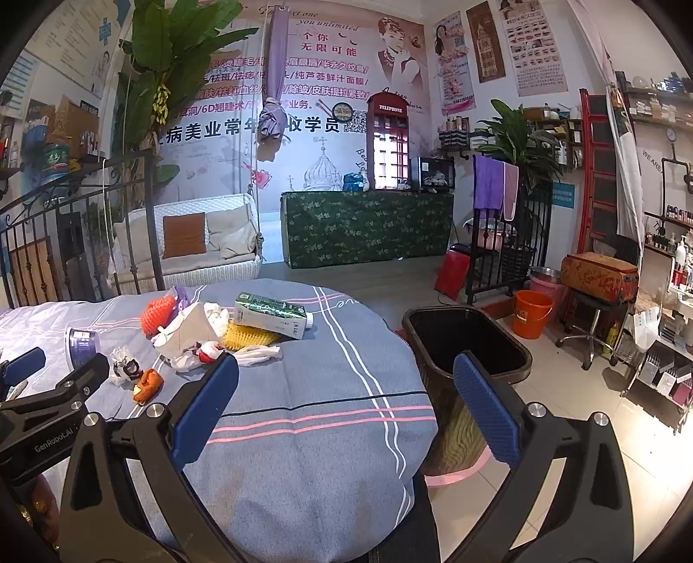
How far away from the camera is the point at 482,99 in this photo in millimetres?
2148

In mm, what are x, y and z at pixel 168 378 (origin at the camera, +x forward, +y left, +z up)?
(299, 259, -139)

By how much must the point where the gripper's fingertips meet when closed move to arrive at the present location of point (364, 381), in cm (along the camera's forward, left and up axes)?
(18.0, -1.7, -8.6)

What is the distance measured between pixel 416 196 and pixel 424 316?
244.2cm

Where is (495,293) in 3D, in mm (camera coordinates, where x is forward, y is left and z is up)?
(1858, -1131, -101)

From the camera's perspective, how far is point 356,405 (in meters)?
0.267

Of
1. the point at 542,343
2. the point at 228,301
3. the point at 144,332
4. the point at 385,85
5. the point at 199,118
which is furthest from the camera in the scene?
the point at 385,85

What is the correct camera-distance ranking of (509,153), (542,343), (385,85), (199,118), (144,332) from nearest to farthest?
(144,332)
(542,343)
(509,153)
(199,118)
(385,85)

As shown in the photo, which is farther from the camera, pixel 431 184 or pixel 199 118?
pixel 431 184

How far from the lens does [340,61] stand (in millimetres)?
2400

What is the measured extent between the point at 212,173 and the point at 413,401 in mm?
2891

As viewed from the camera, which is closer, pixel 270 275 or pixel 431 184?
pixel 270 275

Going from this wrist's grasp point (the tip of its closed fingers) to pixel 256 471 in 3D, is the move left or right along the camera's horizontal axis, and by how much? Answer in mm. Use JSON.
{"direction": "left", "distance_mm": 82}

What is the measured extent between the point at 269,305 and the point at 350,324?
13.8 cm

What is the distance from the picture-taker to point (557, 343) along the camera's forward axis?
1.345m

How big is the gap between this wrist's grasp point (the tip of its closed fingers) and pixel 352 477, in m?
0.139

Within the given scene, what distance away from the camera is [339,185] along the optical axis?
289.6 centimetres

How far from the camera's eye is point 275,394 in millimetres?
286

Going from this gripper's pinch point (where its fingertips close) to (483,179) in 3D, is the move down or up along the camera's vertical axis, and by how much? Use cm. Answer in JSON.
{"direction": "up", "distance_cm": 64.7}

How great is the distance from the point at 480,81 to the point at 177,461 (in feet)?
11.125

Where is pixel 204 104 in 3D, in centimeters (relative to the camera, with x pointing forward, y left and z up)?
(208.3, 156.2, 189.8)

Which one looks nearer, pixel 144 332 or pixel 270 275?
pixel 144 332

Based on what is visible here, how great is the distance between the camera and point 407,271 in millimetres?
2469

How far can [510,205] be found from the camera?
1.530 metres

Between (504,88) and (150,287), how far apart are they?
3.477 m

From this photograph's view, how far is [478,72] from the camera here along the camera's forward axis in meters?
2.043

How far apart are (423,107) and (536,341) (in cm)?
309.0
